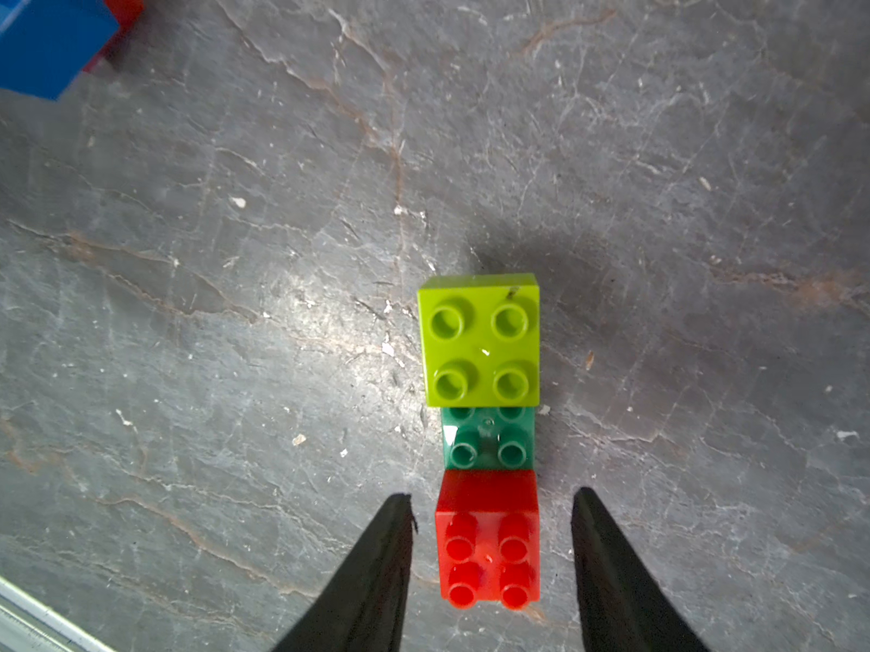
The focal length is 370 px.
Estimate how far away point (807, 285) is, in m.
0.127
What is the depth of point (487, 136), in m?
0.121
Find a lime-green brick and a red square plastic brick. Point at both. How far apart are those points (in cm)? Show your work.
Lime-green brick: at (479, 313), depth ~ 9.5 cm
Red square plastic brick: at (486, 514), depth ~ 10.7 cm
Difference in the image plane ~ 5.5 cm
Depth difference = 10.7 - 9.5 = 1.2 cm
Straight-line distance = sqrt(difference in the image plane**2 + depth difference**2) = sqrt(5.5**2 + 1.2**2) = 5.6 cm
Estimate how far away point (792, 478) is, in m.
0.143
